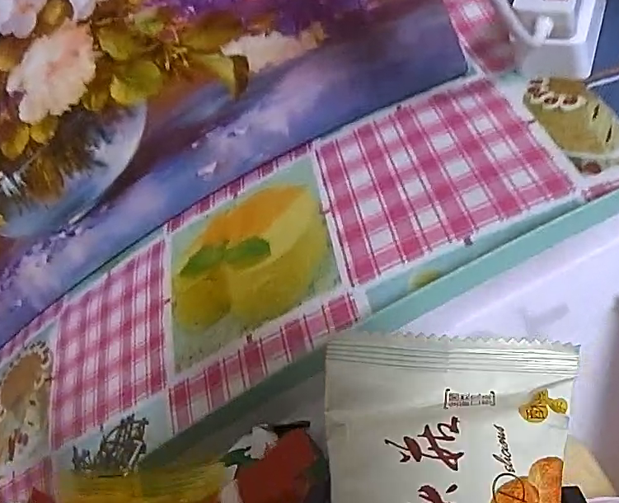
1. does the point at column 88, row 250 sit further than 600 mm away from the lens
No.
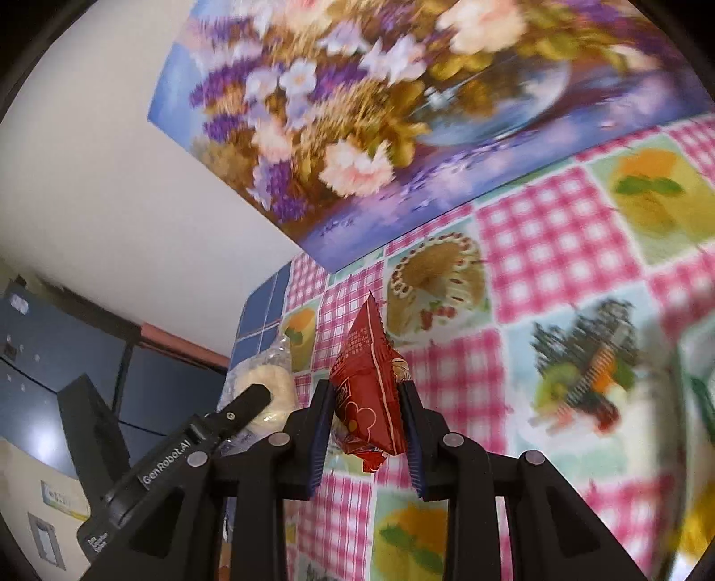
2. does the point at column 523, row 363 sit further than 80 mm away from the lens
Yes.
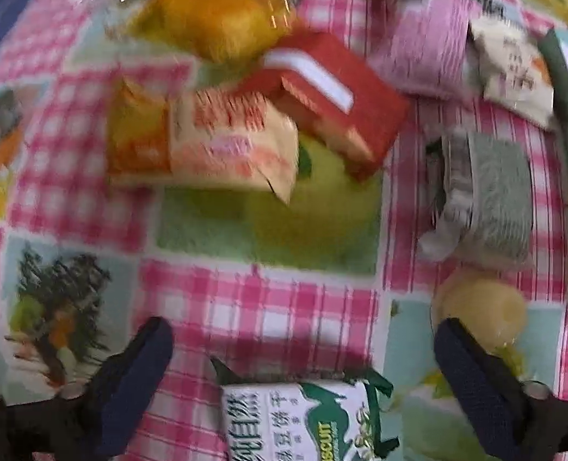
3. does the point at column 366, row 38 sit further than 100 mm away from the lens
Yes.
